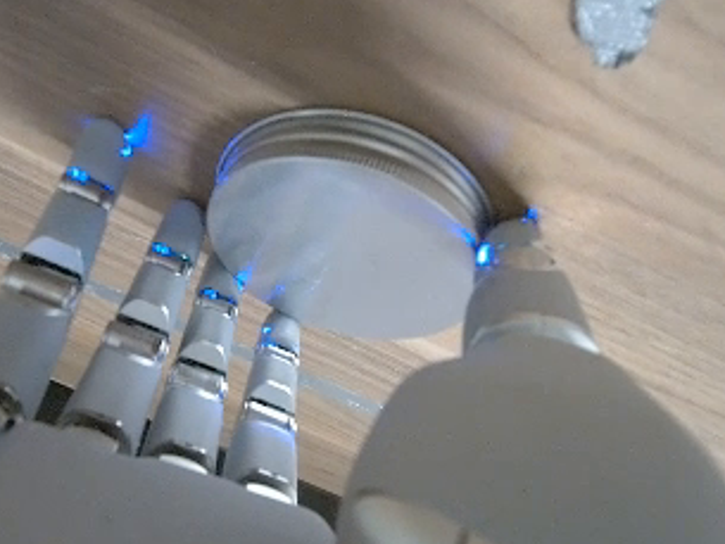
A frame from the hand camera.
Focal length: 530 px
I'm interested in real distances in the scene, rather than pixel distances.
the spot at pixel 709,326 to the spot at pixel 638,165 straight line - 55 mm
distance from the spot at pixel 685,383 to the spot at pixel 362,20 - 134 mm
distance camera to the spot at pixel 709,326 - 145 mm
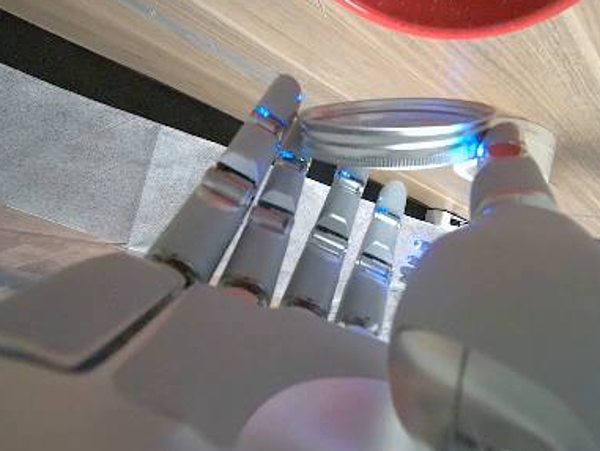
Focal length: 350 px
the spot at pixel 24,180 to the spot at pixel 49,155 straight line - 44 mm
distance from the spot at pixel 414,221 to the spot at pixel 326,74 - 613 mm
distance camera to the spot at pixel 414,221 - 935 mm
